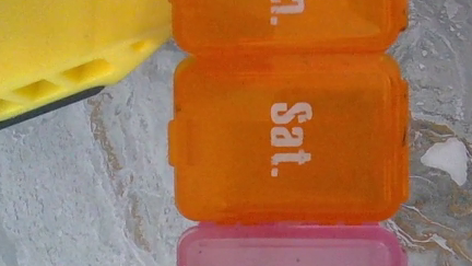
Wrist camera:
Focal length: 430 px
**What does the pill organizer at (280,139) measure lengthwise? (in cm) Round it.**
It measures roughly 4 cm.

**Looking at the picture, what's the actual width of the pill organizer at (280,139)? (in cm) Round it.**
Probably around 3 cm.

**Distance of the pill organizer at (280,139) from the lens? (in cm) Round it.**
It's roughly 7 cm from the lens.

